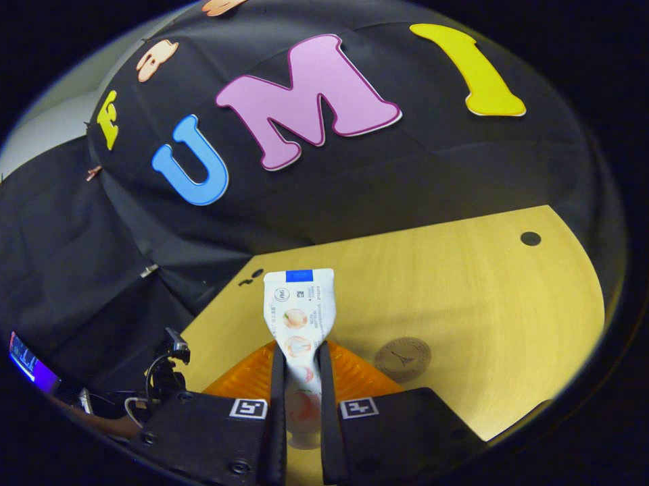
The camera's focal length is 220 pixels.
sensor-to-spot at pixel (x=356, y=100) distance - 35.2 cm
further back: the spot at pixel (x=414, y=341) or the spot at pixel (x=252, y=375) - the spot at pixel (x=414, y=341)
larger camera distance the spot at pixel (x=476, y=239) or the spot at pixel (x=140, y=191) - the spot at pixel (x=140, y=191)
